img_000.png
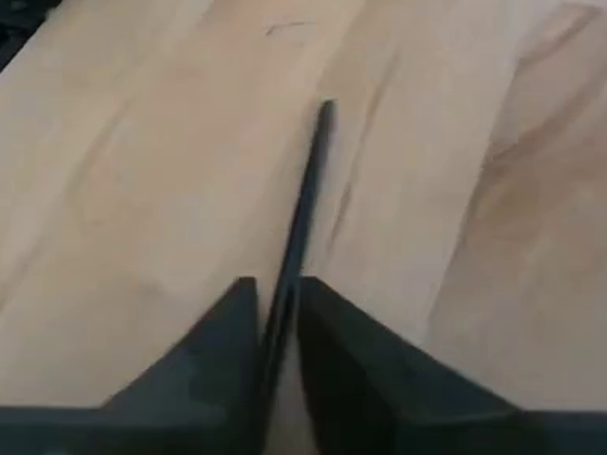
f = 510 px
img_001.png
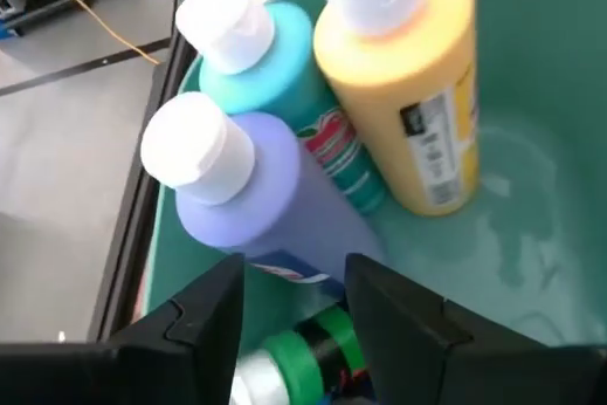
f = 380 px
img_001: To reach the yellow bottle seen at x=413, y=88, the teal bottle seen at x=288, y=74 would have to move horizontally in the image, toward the right.
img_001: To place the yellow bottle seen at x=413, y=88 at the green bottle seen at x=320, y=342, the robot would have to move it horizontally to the left in the image.
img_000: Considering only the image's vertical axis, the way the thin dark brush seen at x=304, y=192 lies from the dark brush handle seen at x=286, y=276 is up.
